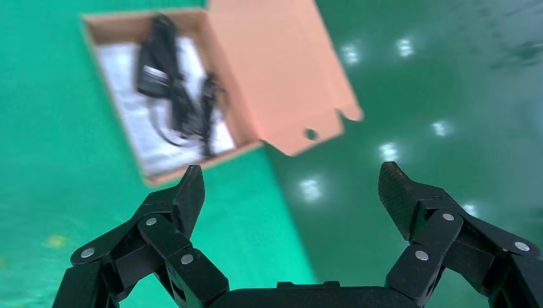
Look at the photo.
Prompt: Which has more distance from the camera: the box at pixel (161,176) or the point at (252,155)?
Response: the point at (252,155)

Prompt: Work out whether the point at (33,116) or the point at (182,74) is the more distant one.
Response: the point at (182,74)

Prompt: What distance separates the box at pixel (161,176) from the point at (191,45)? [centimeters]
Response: That's roughly 23.8 cm.

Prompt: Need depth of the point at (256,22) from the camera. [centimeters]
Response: I'd say 50.1 cm.

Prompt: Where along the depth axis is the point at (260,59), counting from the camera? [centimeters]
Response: 48.8 cm.

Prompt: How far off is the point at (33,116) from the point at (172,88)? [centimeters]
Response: Roughly 18.1 cm in a straight line.

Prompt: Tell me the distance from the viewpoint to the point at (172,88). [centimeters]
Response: Around 44.4 cm.

